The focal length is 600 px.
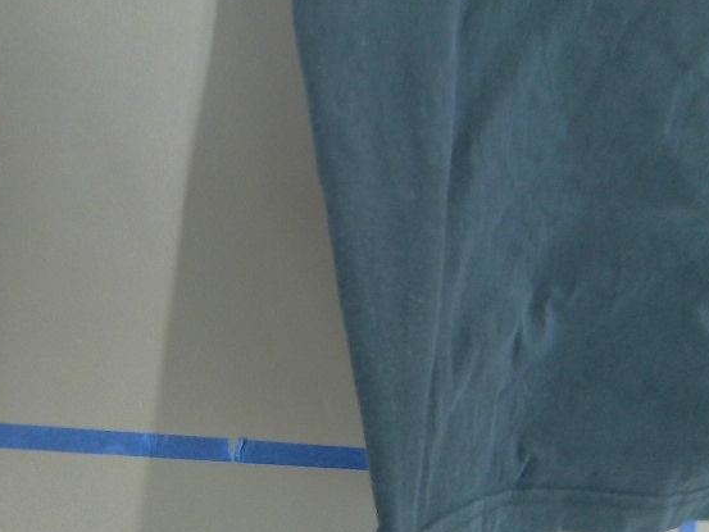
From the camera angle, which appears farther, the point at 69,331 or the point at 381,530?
the point at 69,331

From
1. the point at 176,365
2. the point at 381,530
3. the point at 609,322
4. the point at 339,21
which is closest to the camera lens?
the point at 381,530

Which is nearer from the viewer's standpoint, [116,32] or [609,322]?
[116,32]

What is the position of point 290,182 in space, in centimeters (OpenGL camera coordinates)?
(-2.9, 3.7, -26.7)

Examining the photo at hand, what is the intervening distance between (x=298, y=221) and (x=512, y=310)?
10.2 centimetres

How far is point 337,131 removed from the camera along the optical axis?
0.737 ft

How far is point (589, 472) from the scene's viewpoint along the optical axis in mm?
267

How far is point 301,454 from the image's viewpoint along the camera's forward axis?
0.259 metres

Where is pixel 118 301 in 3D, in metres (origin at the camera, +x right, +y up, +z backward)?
(-0.099, -0.015, -0.249)

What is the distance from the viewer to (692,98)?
0.957 feet

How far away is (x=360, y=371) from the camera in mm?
203

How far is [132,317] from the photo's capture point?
0.250m

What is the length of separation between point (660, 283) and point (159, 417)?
237mm

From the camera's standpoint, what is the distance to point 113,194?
9.92 inches

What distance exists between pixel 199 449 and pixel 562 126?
217mm

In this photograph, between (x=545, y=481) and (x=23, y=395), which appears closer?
(x=23, y=395)

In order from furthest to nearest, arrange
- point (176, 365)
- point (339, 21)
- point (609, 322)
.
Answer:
point (609, 322) → point (176, 365) → point (339, 21)

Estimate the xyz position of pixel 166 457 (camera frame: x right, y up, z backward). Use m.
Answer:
(-0.079, -0.080, -0.248)

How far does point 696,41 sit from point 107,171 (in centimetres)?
28.3

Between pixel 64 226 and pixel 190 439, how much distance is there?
103 mm

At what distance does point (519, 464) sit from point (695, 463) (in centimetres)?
8.7

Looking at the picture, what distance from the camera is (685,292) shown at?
0.942 ft

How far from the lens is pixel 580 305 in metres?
0.275
